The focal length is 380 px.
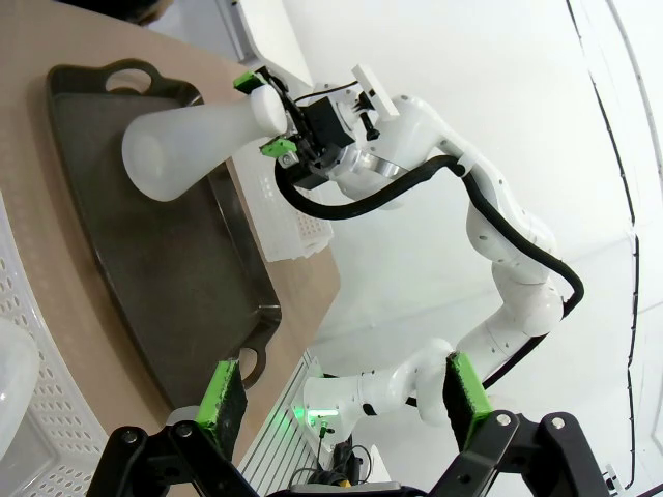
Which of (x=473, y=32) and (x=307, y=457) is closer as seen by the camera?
(x=307, y=457)

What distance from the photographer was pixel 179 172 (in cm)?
36.2

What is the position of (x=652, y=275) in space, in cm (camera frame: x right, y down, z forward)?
(152.0, 10.6, 131.2)

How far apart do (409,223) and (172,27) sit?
4.112ft

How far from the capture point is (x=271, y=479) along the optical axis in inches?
28.35

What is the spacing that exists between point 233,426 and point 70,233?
271 millimetres

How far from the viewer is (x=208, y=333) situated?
1.432ft

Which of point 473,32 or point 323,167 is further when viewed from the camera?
point 473,32

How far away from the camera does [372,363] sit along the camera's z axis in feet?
6.372

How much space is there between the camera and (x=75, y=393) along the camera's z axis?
0.178 meters

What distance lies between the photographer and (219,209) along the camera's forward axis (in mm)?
534

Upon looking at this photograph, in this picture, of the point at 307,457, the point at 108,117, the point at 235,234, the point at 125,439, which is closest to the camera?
the point at 125,439

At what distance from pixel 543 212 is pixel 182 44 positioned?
4.853ft

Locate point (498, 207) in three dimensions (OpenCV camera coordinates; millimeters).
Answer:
(220, -60, 459)

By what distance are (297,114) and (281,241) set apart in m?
0.303

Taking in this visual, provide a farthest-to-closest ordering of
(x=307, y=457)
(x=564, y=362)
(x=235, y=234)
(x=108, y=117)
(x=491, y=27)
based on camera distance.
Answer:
(x=564, y=362) > (x=491, y=27) > (x=307, y=457) > (x=235, y=234) > (x=108, y=117)

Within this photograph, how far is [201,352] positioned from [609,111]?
1.697m

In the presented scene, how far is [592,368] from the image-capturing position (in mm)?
1497

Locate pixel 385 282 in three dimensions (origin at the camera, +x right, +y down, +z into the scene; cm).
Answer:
(26.1, 13.6, 177.5)

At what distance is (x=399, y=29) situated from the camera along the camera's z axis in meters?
1.353

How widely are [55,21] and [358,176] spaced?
42.4 cm

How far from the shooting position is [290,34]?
4.398 ft

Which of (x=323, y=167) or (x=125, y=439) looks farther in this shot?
(x=323, y=167)
